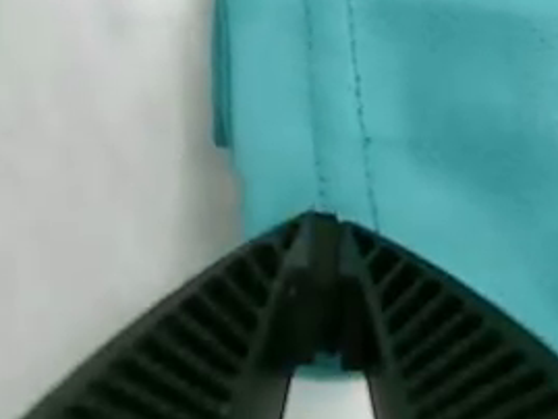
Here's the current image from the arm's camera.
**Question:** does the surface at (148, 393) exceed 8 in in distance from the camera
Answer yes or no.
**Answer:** no

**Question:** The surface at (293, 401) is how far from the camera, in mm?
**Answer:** 144 mm

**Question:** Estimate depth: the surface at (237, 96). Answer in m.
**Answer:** 0.138 m

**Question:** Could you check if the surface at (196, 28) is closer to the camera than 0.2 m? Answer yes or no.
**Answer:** yes

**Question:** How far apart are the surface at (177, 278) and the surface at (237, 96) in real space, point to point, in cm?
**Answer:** 2.9 cm

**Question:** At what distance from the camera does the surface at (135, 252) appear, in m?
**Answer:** 0.147 m

